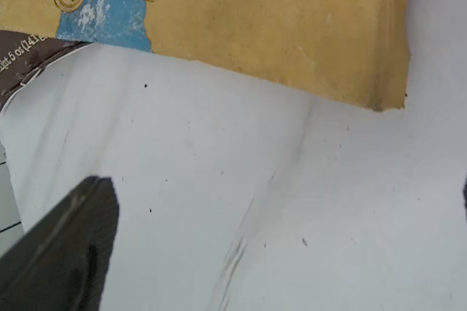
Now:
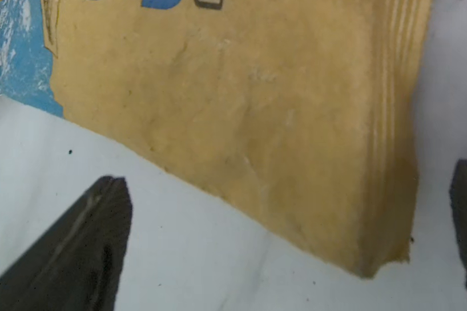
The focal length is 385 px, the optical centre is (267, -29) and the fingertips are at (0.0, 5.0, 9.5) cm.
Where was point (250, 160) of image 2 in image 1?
[302, 48]
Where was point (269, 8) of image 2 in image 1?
out of view
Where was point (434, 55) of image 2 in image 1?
out of view
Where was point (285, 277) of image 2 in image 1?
[319, 145]
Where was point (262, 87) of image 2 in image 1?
[310, 2]
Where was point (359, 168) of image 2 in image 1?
[373, 42]
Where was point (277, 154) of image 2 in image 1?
[320, 42]
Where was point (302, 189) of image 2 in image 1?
[337, 60]
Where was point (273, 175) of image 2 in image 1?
[318, 55]
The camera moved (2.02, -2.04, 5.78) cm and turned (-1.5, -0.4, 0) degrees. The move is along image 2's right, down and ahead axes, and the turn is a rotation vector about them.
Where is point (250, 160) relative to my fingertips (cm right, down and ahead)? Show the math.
In image 1: (302, 48)
Lens distortion: small
Without the rotation = (302, 48) rotated by (1.5, 0.4, 0) degrees = (305, 38)
Shift in y = 38 - 160 = -122 px
Pixels from centre = 38 - (-29) = 67 px
Depth = (focal length * move down - pixels from centre * move ahead) / shift = (385 * (-2.04) - 67 * 5.78) / (-122) = (-785.4 - 387.26) / (-122) = -1172.66 / (-122) = 9.6 cm
Right of the camera: about -0.4 cm
Down from the camera: about 4.4 cm
Offset = (right, down, depth) - fingertips = (-0.4, 4.4, 9.6) - (0.0, 5.0, 9.5) = (-0.4, -0.6, 0.1) cm
Between the fingers? yes
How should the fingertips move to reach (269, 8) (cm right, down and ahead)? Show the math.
In image 1: out of view, so can't triangulate
Estimated depth: about 10.1 cm
Right of the camera = (x - centre x) * depth / focal length = (269 - 267) * 10.1 / 385 = 0.1 cm
Down from the camera = (y - centre y) * depth / focal length = (8 - (-29)) * 10.1 / 385 = 1.0 cm
Offset = (right, down, depth) - fingertips = (0.1, 1.0, 10.1) - (0.0, 5.0, 9.5) = (0.1, -4.0, 0.6) cm
Between the fingers? no
